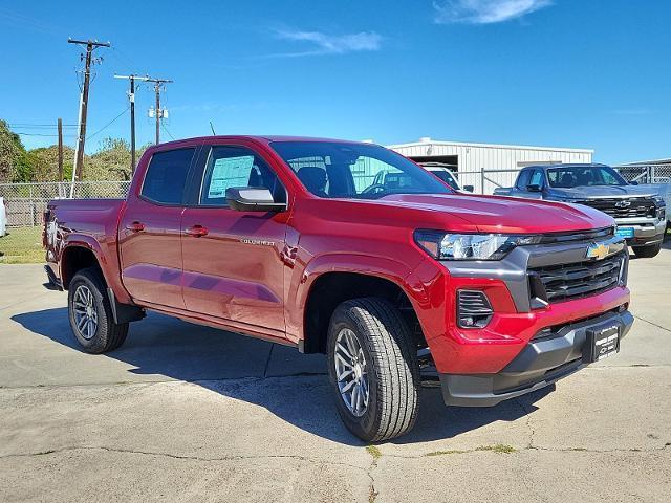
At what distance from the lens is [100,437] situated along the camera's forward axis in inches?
155

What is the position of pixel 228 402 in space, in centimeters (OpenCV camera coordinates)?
(-76, 108, 455)

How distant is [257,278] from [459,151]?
34072mm

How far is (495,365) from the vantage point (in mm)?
3215

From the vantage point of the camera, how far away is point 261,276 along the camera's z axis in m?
4.21

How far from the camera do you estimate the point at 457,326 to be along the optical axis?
3.20 m

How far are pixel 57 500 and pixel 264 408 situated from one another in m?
1.55

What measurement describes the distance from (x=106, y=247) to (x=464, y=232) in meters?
3.62

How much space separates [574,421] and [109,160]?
71172 mm

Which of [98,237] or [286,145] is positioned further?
[98,237]

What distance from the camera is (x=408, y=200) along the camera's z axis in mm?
3928

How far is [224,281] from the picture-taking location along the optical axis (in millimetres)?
4488

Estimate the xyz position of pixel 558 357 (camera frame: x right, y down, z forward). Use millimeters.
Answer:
(1152, 550, 3312)

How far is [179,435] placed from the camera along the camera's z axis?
395 centimetres

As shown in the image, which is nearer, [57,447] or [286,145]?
[57,447]

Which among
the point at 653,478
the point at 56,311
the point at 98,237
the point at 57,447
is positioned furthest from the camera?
the point at 56,311

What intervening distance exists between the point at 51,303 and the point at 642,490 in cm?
807

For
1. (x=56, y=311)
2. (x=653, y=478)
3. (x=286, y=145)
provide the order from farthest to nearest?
1. (x=56, y=311)
2. (x=286, y=145)
3. (x=653, y=478)

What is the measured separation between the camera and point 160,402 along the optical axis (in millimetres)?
4574

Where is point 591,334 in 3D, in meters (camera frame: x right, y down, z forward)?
(1.38, 0.45, 3.44)

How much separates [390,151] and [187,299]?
2037 mm

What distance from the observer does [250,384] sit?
4984 millimetres

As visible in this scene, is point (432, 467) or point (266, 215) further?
point (266, 215)
